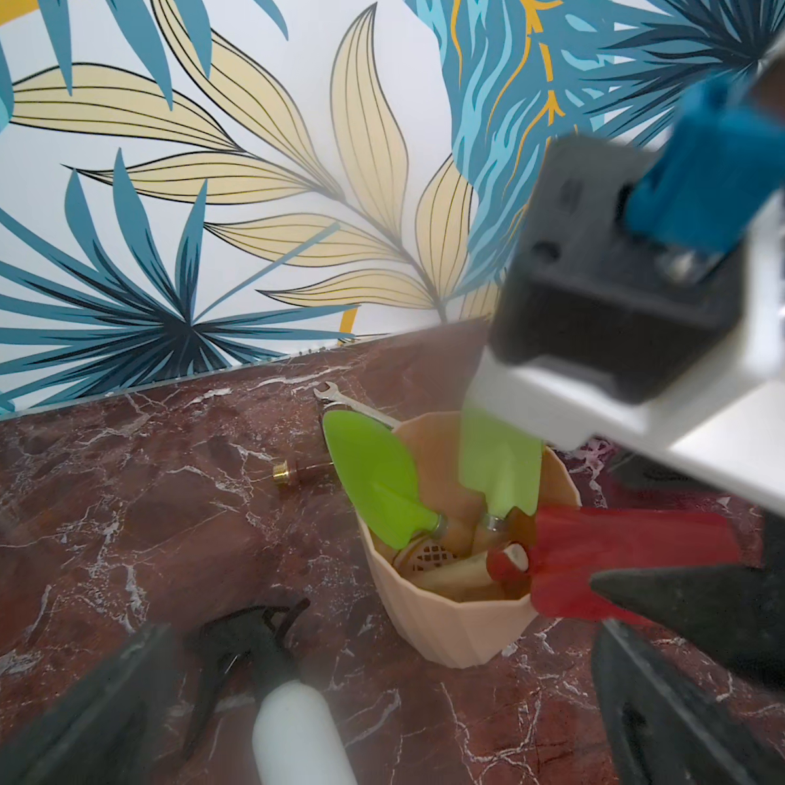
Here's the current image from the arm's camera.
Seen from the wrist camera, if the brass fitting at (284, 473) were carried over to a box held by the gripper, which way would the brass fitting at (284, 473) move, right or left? right
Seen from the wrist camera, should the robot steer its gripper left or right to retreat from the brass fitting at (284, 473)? right
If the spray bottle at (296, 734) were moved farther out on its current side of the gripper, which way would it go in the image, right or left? left
